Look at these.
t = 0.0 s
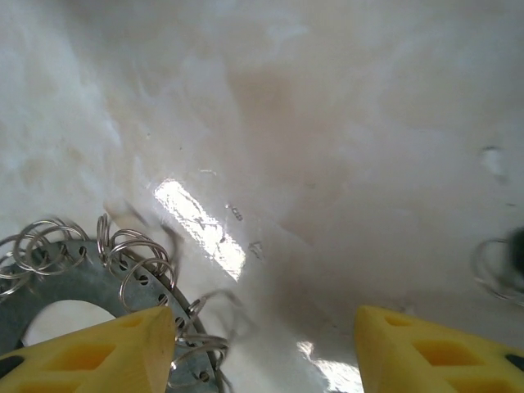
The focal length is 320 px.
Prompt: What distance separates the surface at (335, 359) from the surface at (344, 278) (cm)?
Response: 2.9 cm.

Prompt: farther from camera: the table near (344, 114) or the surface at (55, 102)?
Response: The surface at (55, 102).

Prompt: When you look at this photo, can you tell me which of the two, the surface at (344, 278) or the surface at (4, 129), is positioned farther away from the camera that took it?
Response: The surface at (4, 129).

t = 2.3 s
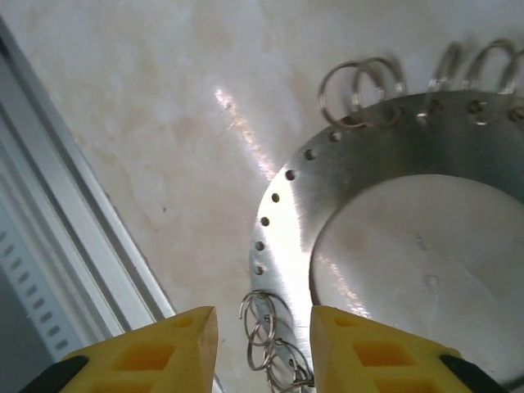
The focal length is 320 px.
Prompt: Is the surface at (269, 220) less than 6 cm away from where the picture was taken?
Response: No.

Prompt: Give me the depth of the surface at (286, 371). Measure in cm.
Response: 15.2 cm.

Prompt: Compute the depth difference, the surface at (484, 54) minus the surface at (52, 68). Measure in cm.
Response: -7.7 cm.

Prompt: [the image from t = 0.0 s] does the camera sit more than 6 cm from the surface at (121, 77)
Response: Yes.

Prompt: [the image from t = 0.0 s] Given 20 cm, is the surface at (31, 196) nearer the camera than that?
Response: Yes.

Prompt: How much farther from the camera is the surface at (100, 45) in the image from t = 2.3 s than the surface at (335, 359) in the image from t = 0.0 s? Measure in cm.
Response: 4.8 cm.

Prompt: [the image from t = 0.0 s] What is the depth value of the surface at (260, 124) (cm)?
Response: 11.9 cm.

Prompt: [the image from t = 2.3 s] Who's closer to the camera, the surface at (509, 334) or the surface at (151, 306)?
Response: The surface at (509, 334).

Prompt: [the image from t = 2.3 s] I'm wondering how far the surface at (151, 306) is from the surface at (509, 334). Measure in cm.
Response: 16.5 cm.

